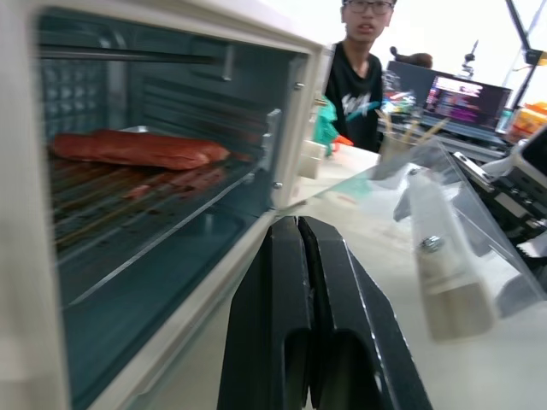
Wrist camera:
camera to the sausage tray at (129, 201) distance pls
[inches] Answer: 10.0 in.
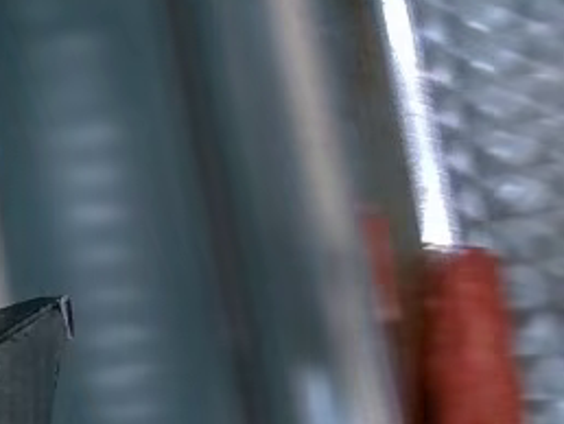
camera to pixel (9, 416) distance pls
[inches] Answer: 3.0 in.
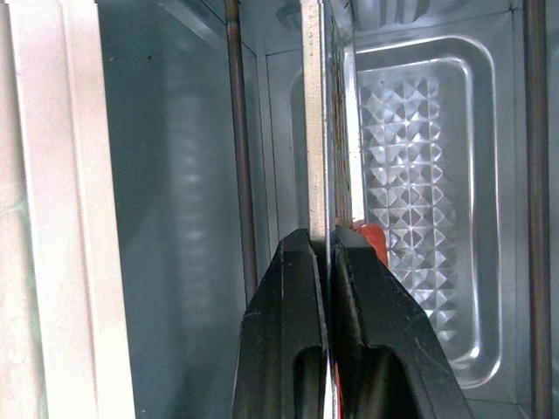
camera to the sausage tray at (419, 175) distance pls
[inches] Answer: 12.6 in.
